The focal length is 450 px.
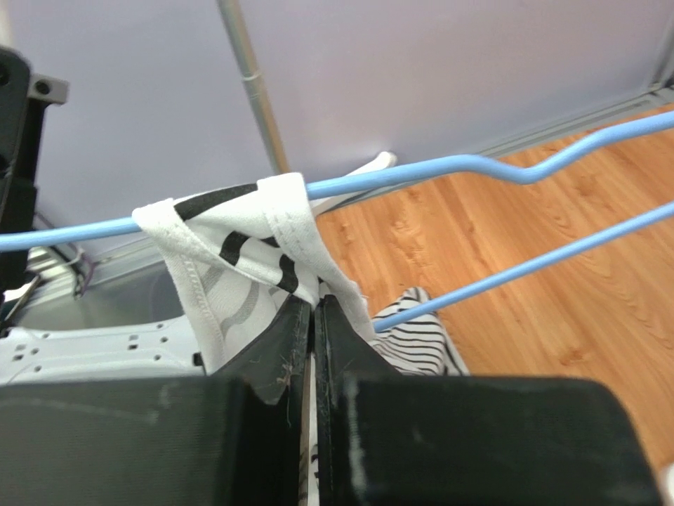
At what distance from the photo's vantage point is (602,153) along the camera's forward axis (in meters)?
0.683

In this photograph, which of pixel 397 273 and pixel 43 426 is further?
pixel 397 273

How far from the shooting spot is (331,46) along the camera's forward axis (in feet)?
1.895

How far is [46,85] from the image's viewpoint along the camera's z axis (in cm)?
17.8

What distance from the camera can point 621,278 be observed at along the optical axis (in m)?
0.562

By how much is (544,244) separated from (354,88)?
333mm

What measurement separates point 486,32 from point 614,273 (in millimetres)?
361

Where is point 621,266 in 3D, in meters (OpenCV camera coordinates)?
(0.351, 0.017, 0.571)

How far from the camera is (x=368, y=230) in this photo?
26.59 inches

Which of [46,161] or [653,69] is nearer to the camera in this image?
[46,161]

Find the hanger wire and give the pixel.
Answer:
(505, 169)

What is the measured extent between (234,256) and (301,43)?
0.510 m

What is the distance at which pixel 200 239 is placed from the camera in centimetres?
11.9

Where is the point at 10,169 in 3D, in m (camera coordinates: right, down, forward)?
(-0.115, -0.030, 0.153)

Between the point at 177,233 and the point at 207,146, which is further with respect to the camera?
the point at 207,146

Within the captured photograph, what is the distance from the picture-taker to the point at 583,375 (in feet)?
1.653

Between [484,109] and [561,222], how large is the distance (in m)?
0.228

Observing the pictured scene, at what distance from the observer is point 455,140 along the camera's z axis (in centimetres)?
76.8
